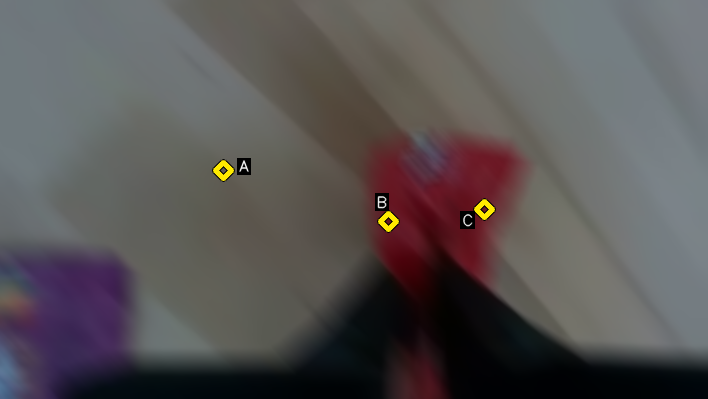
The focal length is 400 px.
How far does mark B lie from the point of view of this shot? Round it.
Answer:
4 inches
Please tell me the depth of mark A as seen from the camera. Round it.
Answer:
5 inches
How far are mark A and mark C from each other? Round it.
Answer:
3 inches
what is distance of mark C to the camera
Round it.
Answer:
4 inches
